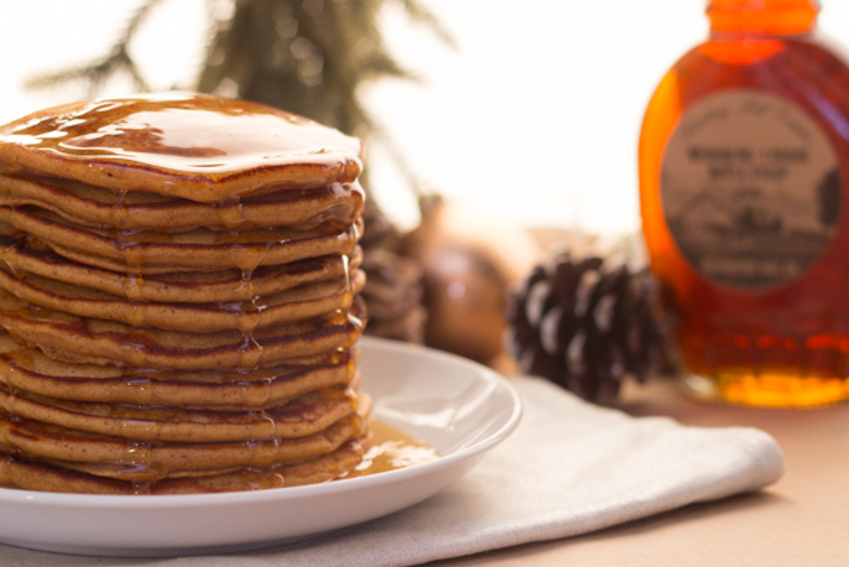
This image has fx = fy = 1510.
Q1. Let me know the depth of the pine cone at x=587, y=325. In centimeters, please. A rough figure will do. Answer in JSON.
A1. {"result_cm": 48}

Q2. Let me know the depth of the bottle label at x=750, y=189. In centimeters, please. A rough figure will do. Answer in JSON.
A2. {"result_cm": 48}

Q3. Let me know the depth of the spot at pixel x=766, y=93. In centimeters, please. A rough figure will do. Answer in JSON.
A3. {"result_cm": 47}

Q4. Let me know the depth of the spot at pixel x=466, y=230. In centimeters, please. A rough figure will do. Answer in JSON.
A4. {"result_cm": 53}

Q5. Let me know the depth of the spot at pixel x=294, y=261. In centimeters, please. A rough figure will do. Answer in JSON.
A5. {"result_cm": 36}

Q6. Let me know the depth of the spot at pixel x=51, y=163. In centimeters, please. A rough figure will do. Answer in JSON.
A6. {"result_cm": 34}

